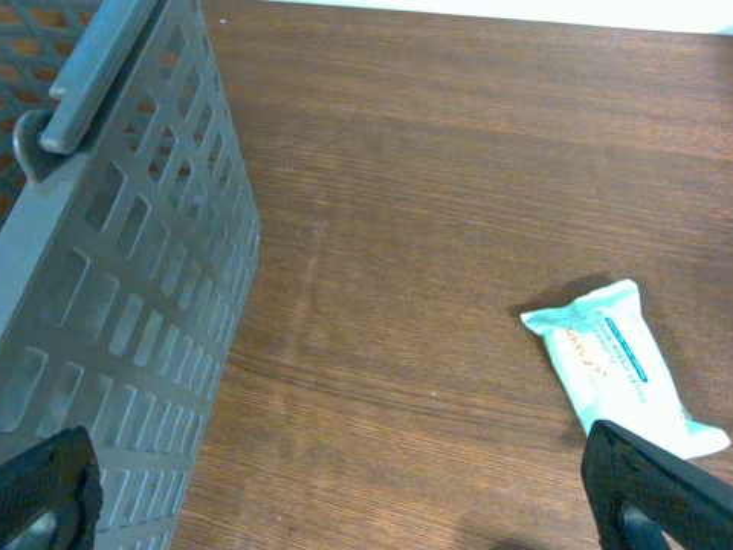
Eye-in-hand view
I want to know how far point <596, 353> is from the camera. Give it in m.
0.351
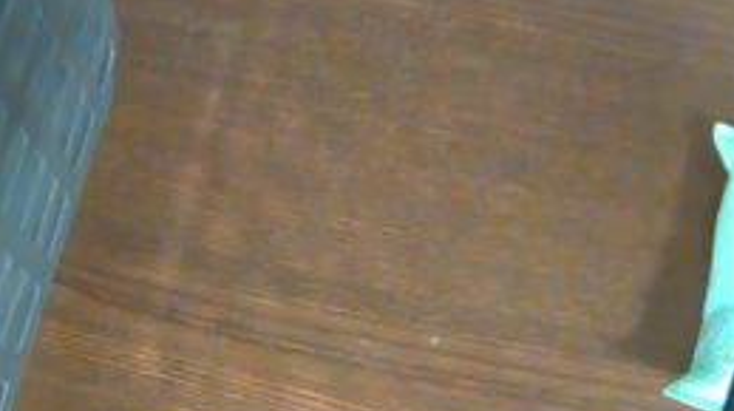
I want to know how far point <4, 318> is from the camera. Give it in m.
0.340
